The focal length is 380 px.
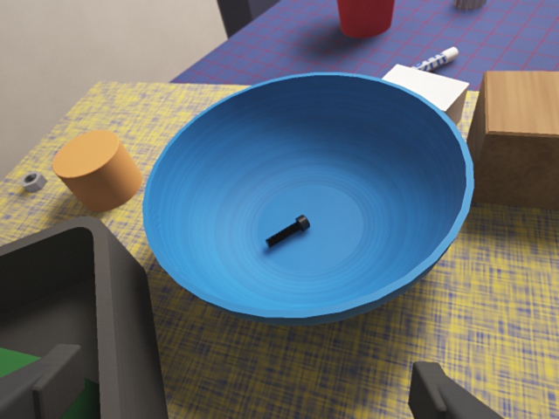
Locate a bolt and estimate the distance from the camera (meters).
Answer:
(289, 230), 0.227 meters

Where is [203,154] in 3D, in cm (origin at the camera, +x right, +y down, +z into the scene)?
(-4.9, -3.5, 24.5)

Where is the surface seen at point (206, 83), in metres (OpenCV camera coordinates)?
(-0.071, -0.123, 0.370)

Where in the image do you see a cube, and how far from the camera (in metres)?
(516, 140), 0.187 metres

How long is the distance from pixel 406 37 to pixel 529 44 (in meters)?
0.101

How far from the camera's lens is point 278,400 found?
0.589ft

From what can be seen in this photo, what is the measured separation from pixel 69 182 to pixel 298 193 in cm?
15.5

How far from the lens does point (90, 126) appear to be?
357mm

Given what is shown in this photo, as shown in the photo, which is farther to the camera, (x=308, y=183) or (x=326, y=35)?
(x=326, y=35)

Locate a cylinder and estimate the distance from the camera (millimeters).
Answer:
(98,170), 255 millimeters

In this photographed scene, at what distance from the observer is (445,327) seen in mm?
187

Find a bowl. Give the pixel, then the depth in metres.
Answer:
(322, 168), 0.260 metres

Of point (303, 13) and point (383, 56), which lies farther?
point (303, 13)

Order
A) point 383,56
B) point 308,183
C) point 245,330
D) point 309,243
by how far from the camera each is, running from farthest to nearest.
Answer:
point 383,56
point 308,183
point 309,243
point 245,330

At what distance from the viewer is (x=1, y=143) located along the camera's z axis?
54.0cm

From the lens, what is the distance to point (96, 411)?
0.613ft

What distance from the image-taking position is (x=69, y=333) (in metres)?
0.219

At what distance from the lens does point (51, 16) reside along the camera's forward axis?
1.720ft

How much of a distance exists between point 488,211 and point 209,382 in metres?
0.183

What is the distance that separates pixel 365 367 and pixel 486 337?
0.059 m

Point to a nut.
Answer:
[33, 182]

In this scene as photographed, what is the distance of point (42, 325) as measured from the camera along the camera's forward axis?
0.739ft
